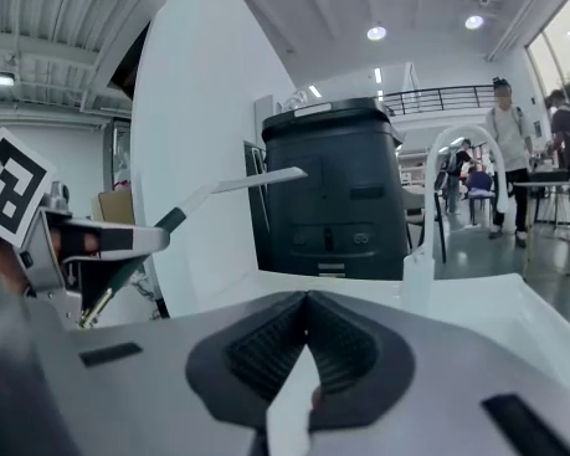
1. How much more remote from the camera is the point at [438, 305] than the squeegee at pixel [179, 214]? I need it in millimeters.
75 mm
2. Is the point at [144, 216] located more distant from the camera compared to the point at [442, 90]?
No
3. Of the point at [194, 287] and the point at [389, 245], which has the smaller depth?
The point at [194, 287]
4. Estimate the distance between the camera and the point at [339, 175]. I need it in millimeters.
598 mm
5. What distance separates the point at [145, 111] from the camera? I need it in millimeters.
414 mm
